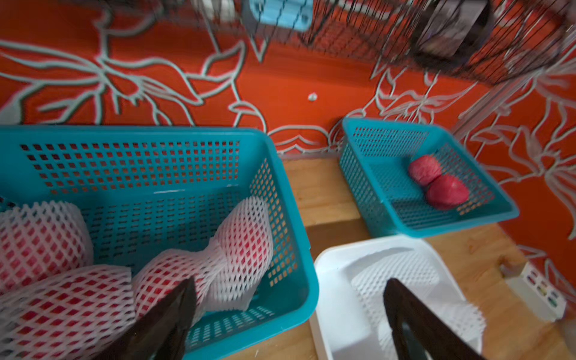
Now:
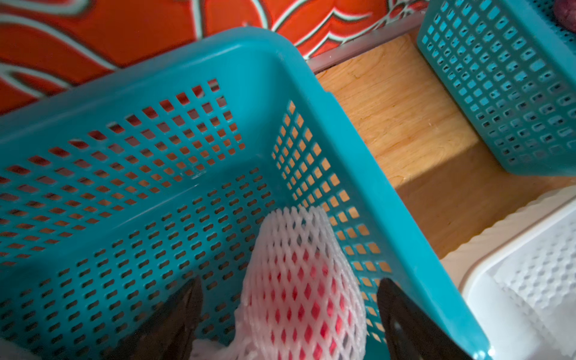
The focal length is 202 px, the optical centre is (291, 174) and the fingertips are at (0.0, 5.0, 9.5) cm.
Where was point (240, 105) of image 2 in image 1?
[243, 155]
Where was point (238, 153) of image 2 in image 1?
[233, 179]
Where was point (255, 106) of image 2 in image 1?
[249, 158]
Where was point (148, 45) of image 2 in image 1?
[212, 122]
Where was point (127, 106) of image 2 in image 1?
[195, 138]
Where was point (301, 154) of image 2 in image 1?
[263, 180]
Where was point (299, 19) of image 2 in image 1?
[281, 134]
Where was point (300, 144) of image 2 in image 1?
[264, 176]
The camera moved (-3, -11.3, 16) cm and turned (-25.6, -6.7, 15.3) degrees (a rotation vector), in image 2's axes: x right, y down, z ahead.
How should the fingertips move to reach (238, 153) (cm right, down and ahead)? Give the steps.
Match in image 1: (233, 179)
Lens distortion: small
With the camera's turn undone = (233, 179) rotated by (25.6, 6.7, -15.3) degrees = (245, 99)
Parallax in y = 99 - 153 = -54 px
Pixels from centre = 99 - 174 = -75 px
Depth = (focal length * move down - pixels from centre * move ahead) / parallax = (202 * (-11.3) - (-75) * 16) / (-54) = (-2282.6 - (-1200)) / (-54) = -1082.6 / (-54) = 20.0 cm
Right of the camera = (x - centre x) * depth / focal length = (238 - 291) * 20.0 / 202 = -5.2 cm
Down from the camera = (y - centre y) * depth / focal length = (153 - 174) * 20.0 / 202 = -2.1 cm
Offset = (right, down, depth) - fingertips = (-5.2, -2.1, 20.0) - (0.0, 5.0, 9.5) = (-5.2, -7.1, 10.5) cm
Is that point where the fingertips would close? no
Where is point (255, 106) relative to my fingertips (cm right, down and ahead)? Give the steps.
Match in image 1: (249, 158)
Lens distortion: small, but non-square pixels can throw off triangulation
Depth by eye: about 15.9 cm
Right of the camera: about -2.9 cm
Down from the camera: about -5.0 cm
Offset = (right, down, depth) - fingertips = (-2.9, -5.0, 15.9) - (0.0, 5.0, 9.5) = (-2.9, -10.0, 6.4) cm
Is that point where the fingertips would close? no
